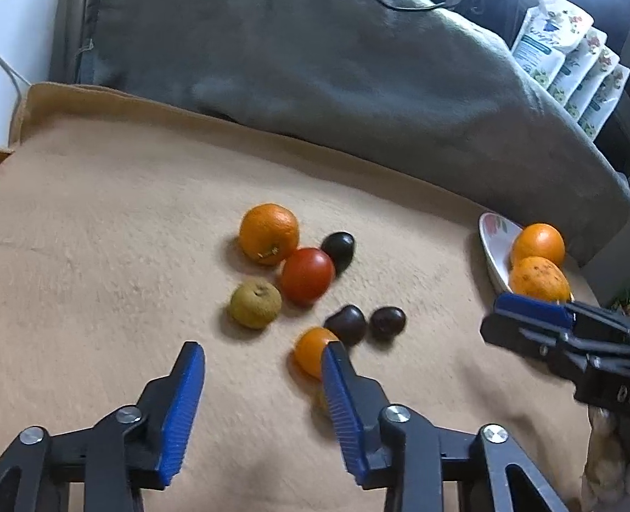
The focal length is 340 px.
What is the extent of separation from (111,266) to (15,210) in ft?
0.274

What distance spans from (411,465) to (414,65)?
0.970 ft

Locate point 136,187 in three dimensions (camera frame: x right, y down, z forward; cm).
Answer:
(-11.9, -4.7, 20.3)

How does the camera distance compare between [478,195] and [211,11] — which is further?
[478,195]

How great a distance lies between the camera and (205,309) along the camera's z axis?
0.549 ft

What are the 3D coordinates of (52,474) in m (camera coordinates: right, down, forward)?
(-0.059, 0.052, 0.048)

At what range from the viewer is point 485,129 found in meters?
0.294

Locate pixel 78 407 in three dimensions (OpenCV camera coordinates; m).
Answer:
(-0.096, 0.064, 0.104)

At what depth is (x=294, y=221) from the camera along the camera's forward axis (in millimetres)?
203

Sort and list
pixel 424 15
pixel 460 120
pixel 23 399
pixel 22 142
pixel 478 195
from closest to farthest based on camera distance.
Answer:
pixel 23 399 < pixel 22 142 < pixel 424 15 < pixel 460 120 < pixel 478 195

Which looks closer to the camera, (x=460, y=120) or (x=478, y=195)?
(x=460, y=120)

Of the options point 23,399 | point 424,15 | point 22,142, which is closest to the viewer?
point 23,399

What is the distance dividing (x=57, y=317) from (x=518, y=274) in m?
0.350

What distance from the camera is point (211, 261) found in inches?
7.46

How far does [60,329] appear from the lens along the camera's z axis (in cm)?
12.2

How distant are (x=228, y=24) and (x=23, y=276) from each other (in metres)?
0.239

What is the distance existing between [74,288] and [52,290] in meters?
0.013

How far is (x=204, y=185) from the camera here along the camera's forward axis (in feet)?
0.755

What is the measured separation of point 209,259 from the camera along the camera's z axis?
19.0 centimetres

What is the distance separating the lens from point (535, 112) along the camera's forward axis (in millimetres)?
287

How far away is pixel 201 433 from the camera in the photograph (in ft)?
0.405

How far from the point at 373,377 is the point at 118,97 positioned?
0.280m

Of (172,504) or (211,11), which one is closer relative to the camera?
(172,504)
